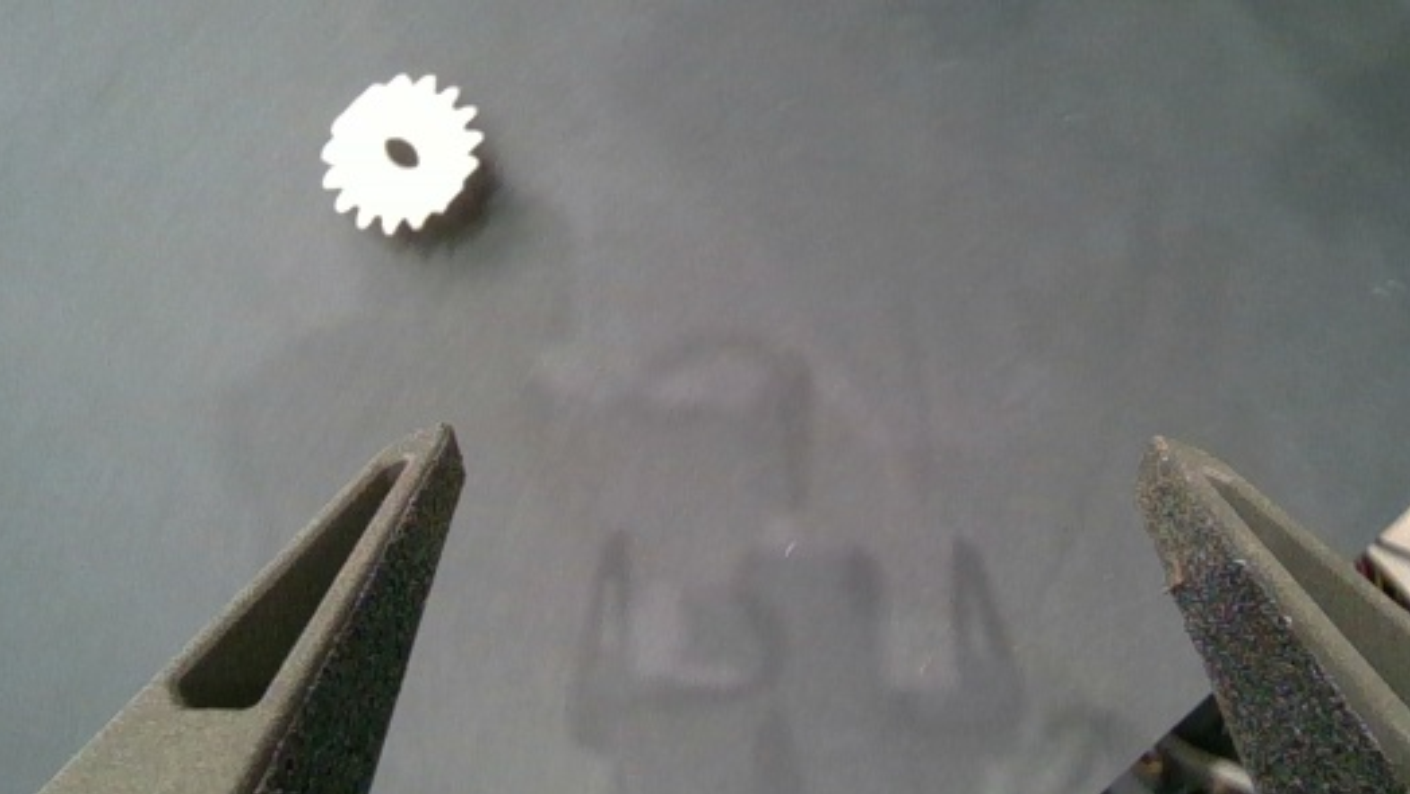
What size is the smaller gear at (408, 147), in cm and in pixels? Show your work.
True size ≈ 4.6 cm
Edges: (344, 212), (457, 99)
Apparent size = sqrt((457 - 344)^2 + (212 - 99)^2) = 160 px
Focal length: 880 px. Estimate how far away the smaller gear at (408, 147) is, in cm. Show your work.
Distance = focal length * true size / apparent size = 880 * 4.6 / 160 = 25.3 cm
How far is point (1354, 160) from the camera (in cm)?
27.3
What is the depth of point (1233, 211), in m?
0.272
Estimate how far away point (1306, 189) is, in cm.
27.2
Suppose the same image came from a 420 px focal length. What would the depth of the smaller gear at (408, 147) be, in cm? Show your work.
Distance = focal length * true size / apparent size = 420 * 4.6 / 160 = 12.1 cm
